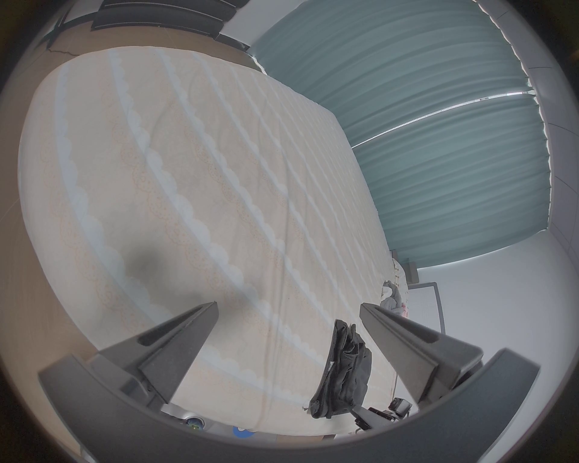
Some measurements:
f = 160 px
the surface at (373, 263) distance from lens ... 68.2 centimetres
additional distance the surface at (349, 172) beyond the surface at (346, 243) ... 31.2 centimetres
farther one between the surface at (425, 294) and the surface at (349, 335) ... the surface at (425, 294)
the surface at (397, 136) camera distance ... 112.7 centimetres
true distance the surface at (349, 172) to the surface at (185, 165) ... 78.7 centimetres
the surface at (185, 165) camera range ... 14.1 centimetres
